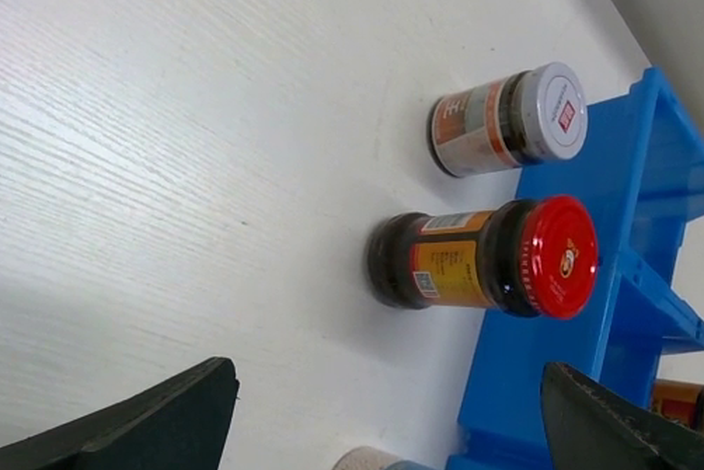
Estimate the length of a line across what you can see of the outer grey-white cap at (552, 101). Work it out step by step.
Actual span ≈ 5.8 cm
Edge pixels: (546, 65), (562, 159)
Span in the image = √((562 - 546)² + (159 - 65)²) = 95 px
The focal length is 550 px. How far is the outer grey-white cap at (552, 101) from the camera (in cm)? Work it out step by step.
Distance = focal length · actual span / span in the image = 550 · 5.8 / 95 = 33.6 cm
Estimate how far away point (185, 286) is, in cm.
29.0
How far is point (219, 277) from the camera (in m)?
0.302
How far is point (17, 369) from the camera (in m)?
0.241
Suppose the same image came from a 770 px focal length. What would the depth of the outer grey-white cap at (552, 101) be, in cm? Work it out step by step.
Distance = focal length · actual span / span in the image = 770 · 5.8 / 95 = 47.0 cm
